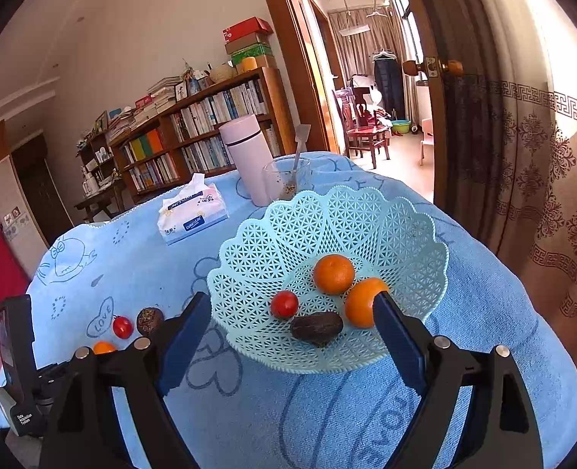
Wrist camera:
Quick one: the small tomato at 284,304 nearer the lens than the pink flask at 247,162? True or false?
true
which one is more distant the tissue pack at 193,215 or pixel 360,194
the tissue pack at 193,215
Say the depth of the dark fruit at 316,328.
6.5 inches
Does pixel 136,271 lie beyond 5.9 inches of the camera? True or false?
true
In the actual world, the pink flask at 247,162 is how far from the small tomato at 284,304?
9.8 inches
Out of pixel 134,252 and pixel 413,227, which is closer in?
pixel 413,227
